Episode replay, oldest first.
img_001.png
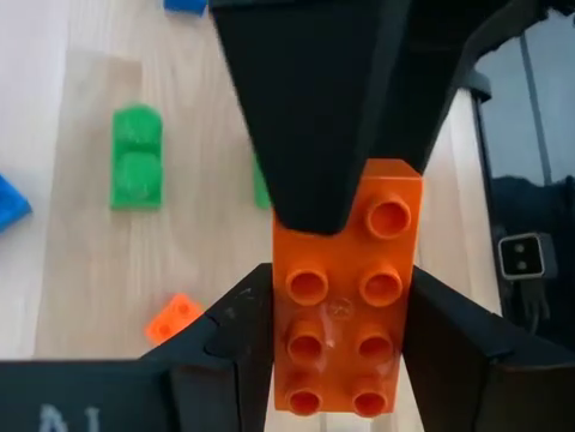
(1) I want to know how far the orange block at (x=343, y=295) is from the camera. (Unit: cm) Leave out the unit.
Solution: 8.5
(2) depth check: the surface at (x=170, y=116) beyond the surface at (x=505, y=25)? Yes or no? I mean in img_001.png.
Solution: yes
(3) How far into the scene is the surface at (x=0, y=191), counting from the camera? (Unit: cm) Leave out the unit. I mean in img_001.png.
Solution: 21.2
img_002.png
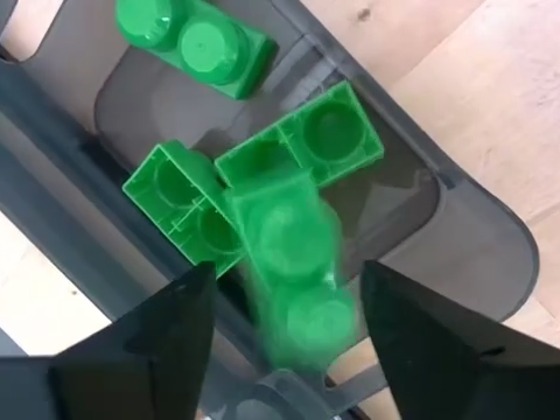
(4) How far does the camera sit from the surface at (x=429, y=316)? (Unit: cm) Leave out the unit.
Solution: 7.1
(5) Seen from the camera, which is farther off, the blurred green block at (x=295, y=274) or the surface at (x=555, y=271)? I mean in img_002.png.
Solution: surface at (x=555, y=271)
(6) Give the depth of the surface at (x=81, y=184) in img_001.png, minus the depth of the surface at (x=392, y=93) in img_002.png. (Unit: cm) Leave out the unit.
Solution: 7.1
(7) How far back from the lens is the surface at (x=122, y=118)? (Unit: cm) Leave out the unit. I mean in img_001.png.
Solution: 24.0
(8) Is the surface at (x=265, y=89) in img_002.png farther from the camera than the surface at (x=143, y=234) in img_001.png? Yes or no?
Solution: no
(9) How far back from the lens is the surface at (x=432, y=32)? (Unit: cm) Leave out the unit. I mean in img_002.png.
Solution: 16.9
